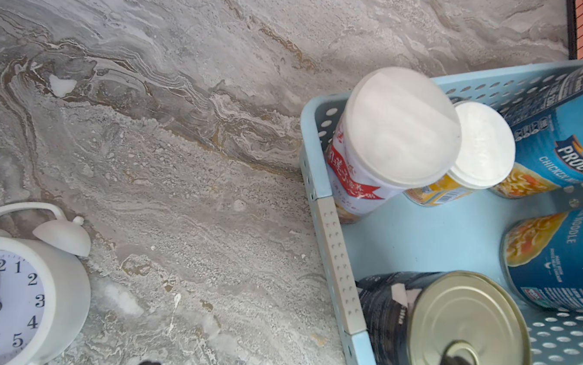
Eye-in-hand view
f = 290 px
i need the depth for the point at x=125, y=239
Measure in cm. Round it. Number only.

23

What is the distance between the camera and the point at x=373, y=260 in cm? Round it. Number only.

26

How far off is the point at x=325, y=351 from whoever took this picture in cm? Round it. Number only.

23

Quick one: depth of the point at x=175, y=140 in cm? Round it. Number only.

26

Guess how far the point at x=67, y=272 is from the lens. Measure in cm. Round it. Number only.

20

Find the depth of the point at x=217, y=87. Measure in cm. Round it. Number only.

28

